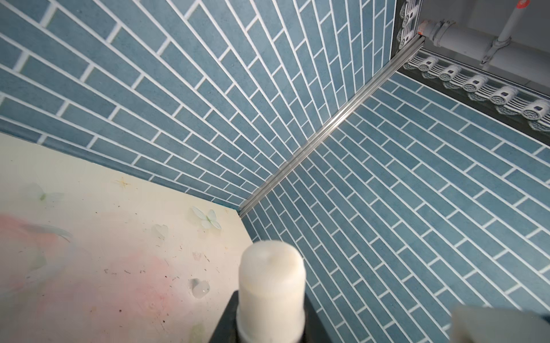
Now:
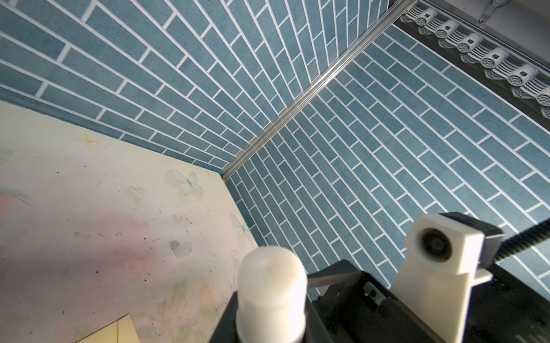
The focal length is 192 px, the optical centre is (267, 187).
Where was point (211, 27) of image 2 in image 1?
[234, 85]
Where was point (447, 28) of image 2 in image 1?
[450, 72]
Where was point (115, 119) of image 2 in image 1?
[147, 163]
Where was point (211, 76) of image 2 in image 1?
[232, 124]
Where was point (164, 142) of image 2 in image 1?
[187, 182]
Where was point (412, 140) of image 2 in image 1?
[431, 175]
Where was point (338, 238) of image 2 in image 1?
[361, 279]
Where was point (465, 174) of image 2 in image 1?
[495, 208]
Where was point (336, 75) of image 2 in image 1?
[346, 117]
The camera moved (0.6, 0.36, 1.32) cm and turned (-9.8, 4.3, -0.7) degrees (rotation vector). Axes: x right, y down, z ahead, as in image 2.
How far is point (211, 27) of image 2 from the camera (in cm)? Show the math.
In image 1: (234, 85)
Lens distortion: small, but non-square pixels can throw off triangulation
Depth by eye ≈ 41.8 cm
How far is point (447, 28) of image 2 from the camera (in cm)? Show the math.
In image 1: (450, 72)
Lens distortion: small, but non-square pixels can throw off triangulation
Depth by eye ≈ 60.6 cm
